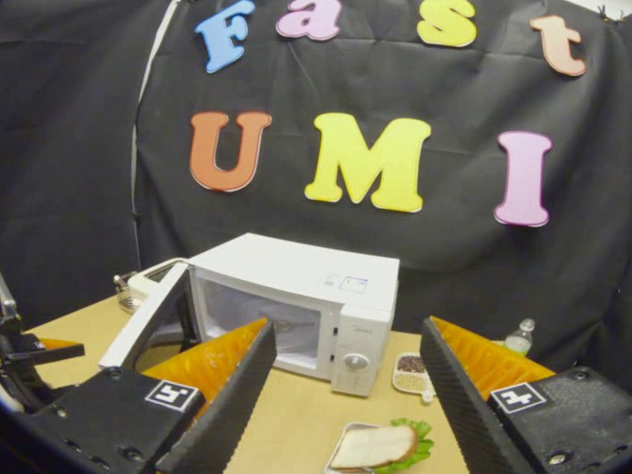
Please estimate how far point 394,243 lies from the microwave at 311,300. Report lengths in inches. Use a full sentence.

Measured in 3D, the distance from point 394,243 to the microwave at 311,300 is 17.3 in.

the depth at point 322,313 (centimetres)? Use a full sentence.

The z-distance from the camera to point 322,313 is 48.0 cm.

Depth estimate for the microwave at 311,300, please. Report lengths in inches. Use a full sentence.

The camera is separated from the microwave at 311,300 by 18.9 in.

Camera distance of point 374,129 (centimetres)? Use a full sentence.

Measured from the camera, point 374,129 is 79.7 cm away.

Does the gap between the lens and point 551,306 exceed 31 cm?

yes

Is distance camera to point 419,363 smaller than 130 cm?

yes

